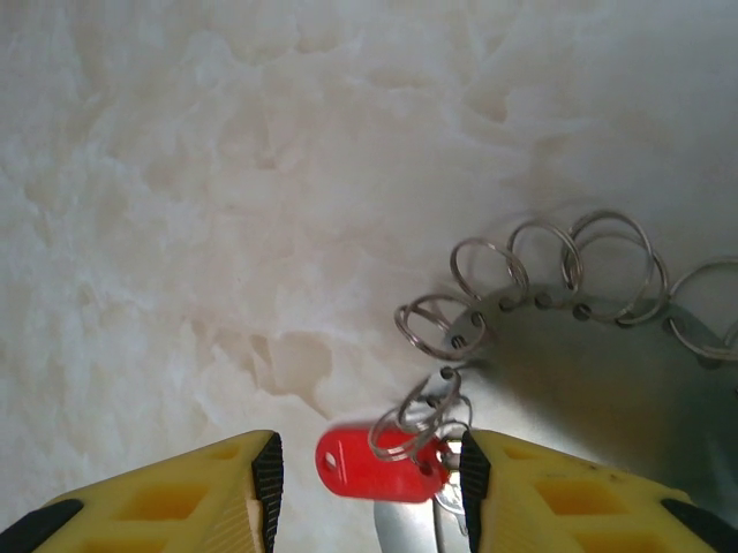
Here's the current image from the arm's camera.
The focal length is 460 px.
Along the line the hand is pointing, how far ahead of the fingertips does the red key located at <349, 469> lie? Give it in cm. Tell me briefly. 3.8cm from the fingertips.
gripper cam: up or down to line up with the red key located at <349, 469>? Tell me briefly. Down, as the camera sees it.
teleop check: sideways distance from claw to the red key located at <349, 469>? Give it in cm. Tell me briefly. 0.7cm left, more or less.
